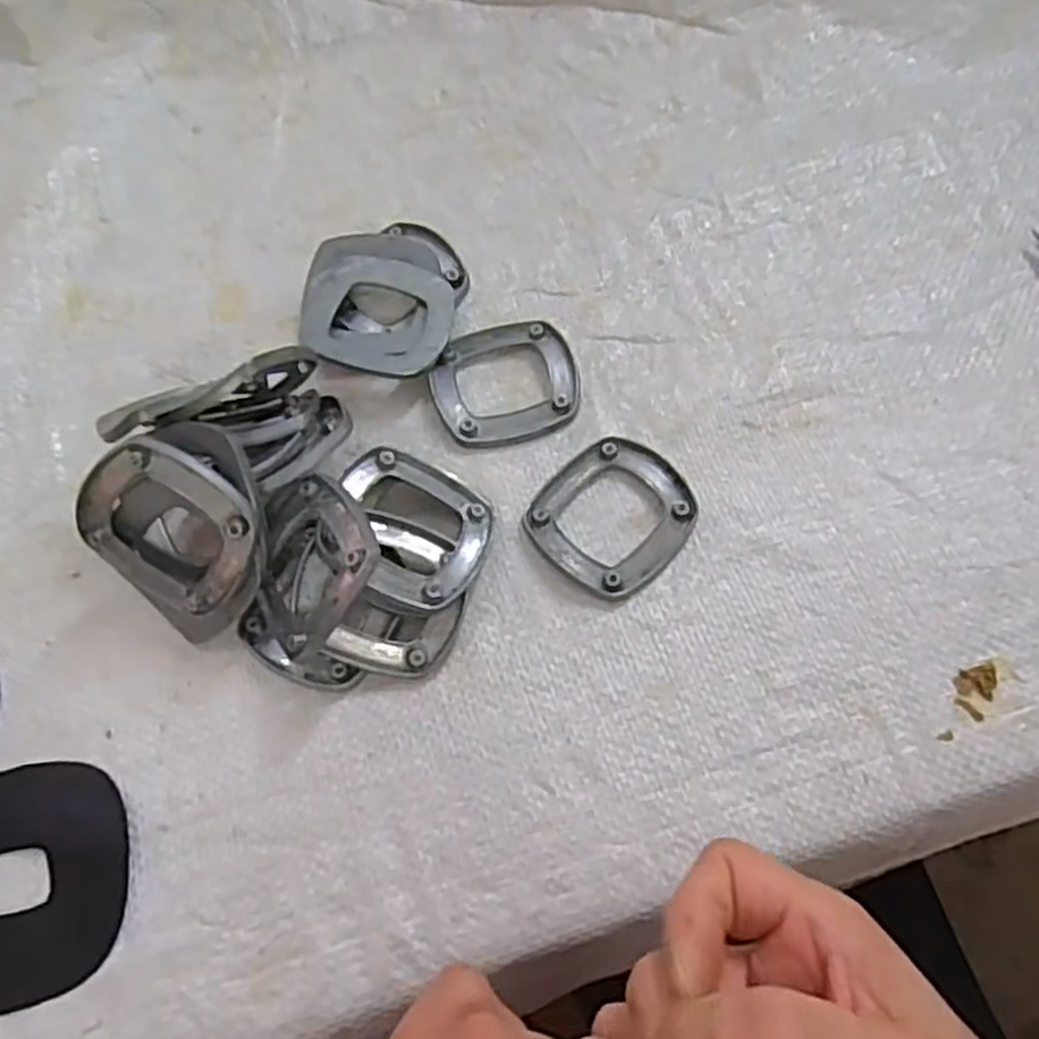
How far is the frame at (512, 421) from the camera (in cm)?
36.0
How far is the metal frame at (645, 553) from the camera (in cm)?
33.2
